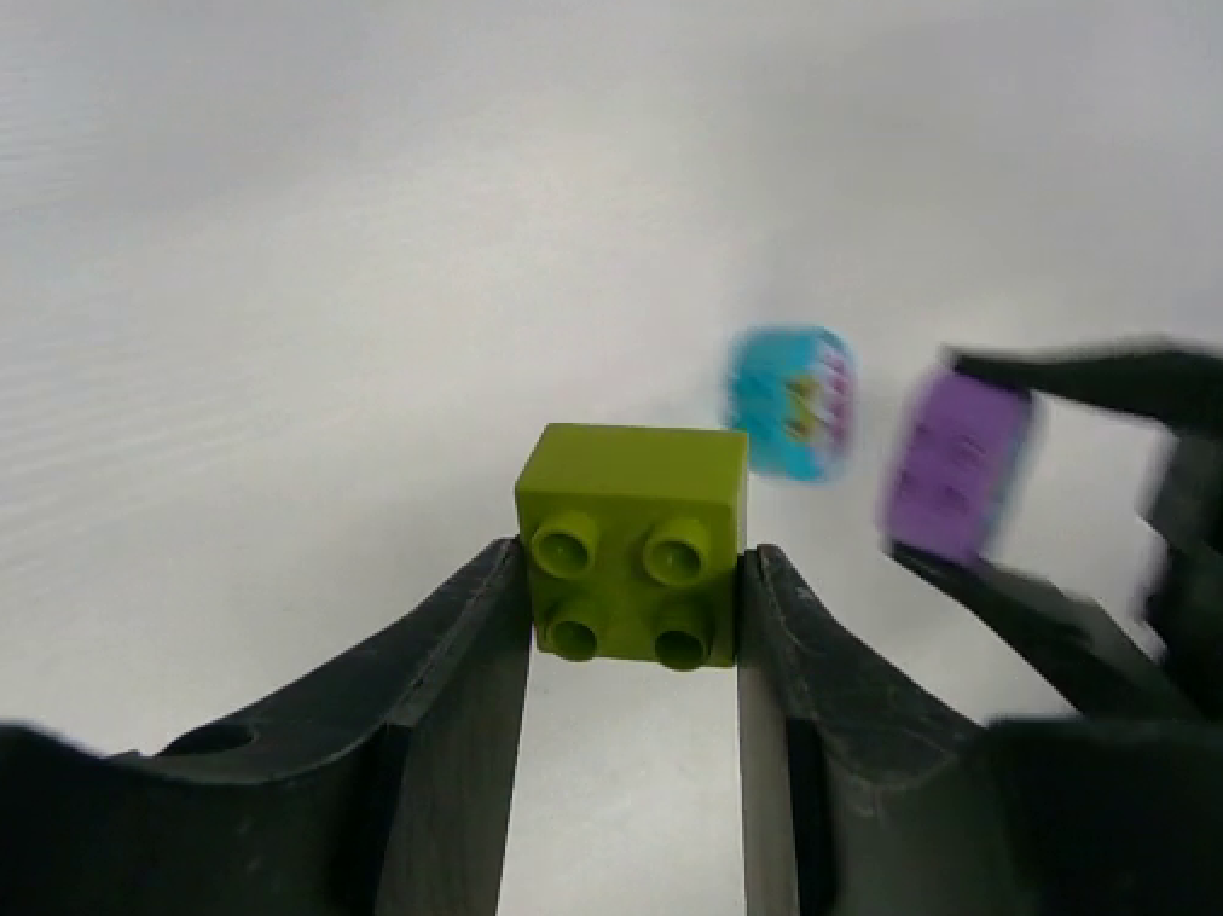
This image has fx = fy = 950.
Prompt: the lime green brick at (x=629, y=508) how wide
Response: 30 millimeters.

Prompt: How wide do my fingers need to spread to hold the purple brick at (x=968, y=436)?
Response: 33 millimeters.

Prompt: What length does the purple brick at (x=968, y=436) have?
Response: 58 millimeters.

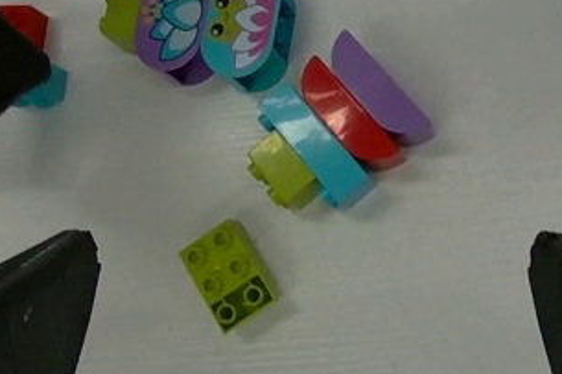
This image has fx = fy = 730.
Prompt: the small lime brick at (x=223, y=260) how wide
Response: 34 millimeters.

